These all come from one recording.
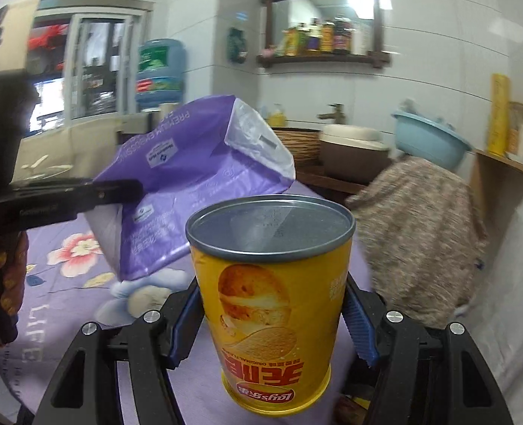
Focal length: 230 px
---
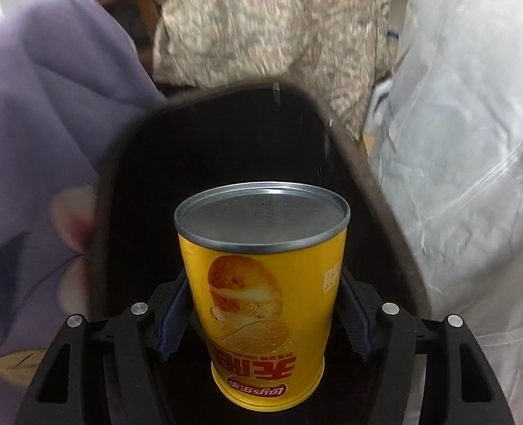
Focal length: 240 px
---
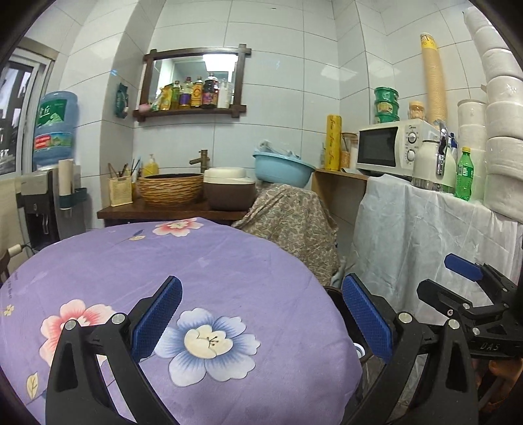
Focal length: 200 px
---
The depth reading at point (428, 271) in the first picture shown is 62.9 centimetres.
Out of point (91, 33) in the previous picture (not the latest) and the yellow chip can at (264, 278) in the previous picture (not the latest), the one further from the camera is point (91, 33) in the previous picture (not the latest).
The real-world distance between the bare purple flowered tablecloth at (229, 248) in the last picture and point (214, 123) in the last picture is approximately 100.3 centimetres.
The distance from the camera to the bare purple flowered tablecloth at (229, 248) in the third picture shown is 48.3 centimetres.
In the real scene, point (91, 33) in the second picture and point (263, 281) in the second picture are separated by 23.7 centimetres, point to point.
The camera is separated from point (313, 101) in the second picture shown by 18.7 centimetres.
